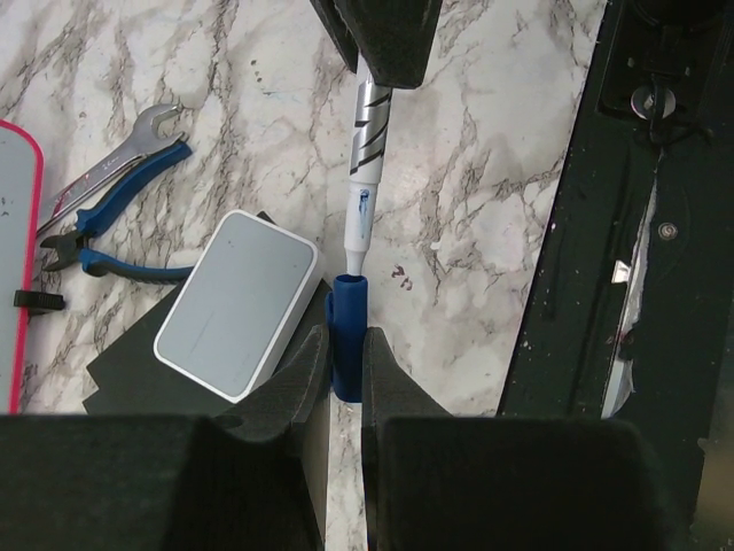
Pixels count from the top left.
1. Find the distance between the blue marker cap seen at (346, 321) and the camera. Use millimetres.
139 mm
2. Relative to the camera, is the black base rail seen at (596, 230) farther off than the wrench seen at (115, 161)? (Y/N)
N
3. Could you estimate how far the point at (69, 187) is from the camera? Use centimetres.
38.6 cm
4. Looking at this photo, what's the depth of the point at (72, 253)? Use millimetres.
356 mm
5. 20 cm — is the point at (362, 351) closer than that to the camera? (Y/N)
Y
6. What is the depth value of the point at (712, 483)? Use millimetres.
271 mm
